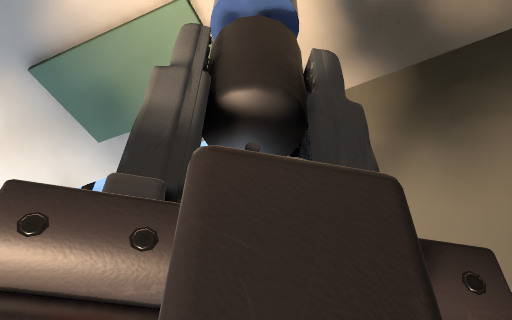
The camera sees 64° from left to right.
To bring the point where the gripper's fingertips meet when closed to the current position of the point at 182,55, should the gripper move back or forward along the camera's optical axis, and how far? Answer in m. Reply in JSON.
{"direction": "back", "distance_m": 0.029}

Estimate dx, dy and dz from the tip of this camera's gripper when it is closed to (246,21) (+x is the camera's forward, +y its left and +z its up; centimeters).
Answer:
(-1.0, 0.3, 1.5)

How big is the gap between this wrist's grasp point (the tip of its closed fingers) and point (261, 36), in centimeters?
2.0

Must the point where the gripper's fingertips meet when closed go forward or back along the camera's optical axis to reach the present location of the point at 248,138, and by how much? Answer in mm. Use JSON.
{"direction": "back", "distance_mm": 28}

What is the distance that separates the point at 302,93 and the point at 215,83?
0.03 metres

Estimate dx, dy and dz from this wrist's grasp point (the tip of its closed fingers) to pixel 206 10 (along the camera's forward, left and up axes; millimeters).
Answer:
(282, 52, 125)

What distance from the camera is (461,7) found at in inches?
16.84

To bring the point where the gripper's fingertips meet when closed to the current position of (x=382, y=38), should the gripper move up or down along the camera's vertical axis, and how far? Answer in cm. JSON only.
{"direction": "up", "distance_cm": 10.1}

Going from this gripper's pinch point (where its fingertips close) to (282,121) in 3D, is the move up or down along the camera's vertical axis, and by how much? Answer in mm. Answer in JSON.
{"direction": "down", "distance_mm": 23}

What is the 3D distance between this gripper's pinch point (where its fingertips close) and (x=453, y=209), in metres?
0.34

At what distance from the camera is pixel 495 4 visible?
425mm

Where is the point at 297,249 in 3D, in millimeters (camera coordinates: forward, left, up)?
(47, -5, -10)

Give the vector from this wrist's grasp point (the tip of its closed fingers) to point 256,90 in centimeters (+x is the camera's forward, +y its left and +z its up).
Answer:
(-3.7, -0.1, -1.4)

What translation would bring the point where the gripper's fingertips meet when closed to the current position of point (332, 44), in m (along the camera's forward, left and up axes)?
(0.307, -0.087, 0.096)

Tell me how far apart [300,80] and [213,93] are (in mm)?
29

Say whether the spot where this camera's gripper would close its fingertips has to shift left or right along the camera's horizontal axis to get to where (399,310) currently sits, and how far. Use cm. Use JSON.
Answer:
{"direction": "right", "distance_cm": 1.6}

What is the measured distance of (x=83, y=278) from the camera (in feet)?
0.20

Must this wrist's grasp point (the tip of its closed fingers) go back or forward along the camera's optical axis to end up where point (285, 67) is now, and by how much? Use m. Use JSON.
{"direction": "back", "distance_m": 0.028}

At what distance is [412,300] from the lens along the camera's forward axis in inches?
1.80

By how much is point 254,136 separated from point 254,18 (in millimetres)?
47
